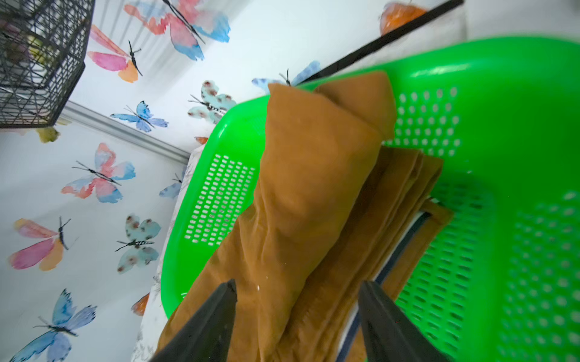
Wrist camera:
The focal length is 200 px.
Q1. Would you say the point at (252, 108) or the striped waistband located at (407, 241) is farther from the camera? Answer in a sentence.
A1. From the camera's viewpoint, the farther of the point at (252, 108) and the striped waistband located at (407, 241) is the point at (252, 108).

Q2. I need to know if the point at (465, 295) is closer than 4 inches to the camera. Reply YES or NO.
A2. NO.

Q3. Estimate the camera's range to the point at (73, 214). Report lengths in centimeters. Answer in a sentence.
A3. The point at (73, 214) lies at roughly 51.3 centimeters from the camera.

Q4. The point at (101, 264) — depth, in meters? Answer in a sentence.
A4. Along the camera's viewing axis, the point at (101, 264) is 0.536 meters out.

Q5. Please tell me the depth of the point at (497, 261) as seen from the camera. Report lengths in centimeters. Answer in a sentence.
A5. The distance from the camera to the point at (497, 261) is 13.9 centimeters.

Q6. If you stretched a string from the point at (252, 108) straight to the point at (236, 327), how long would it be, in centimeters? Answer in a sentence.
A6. Going straight from the point at (252, 108) to the point at (236, 327) covers 20.5 centimeters.

